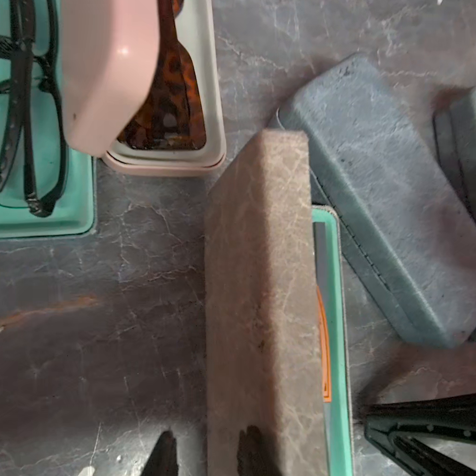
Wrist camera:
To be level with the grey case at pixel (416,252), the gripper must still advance 100mm.
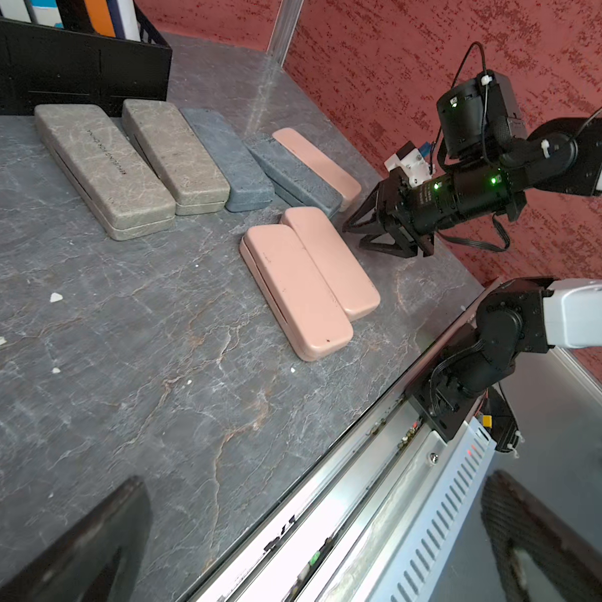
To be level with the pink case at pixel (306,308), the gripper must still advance 257mm.
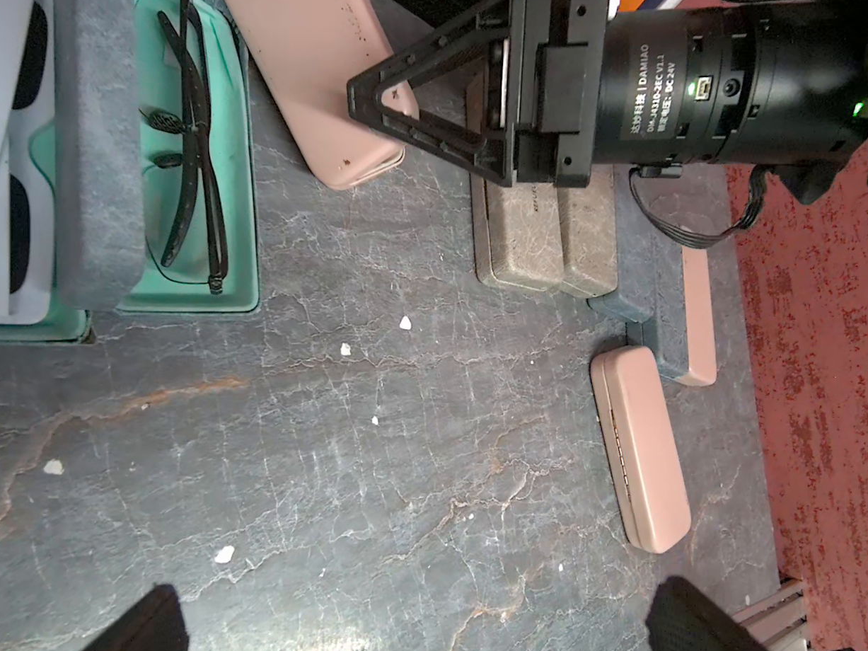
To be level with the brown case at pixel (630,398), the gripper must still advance 279mm.
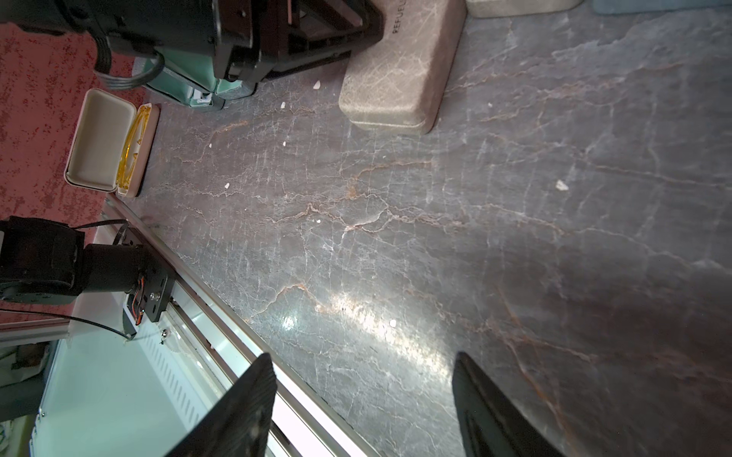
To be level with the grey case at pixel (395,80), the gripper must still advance 124mm.
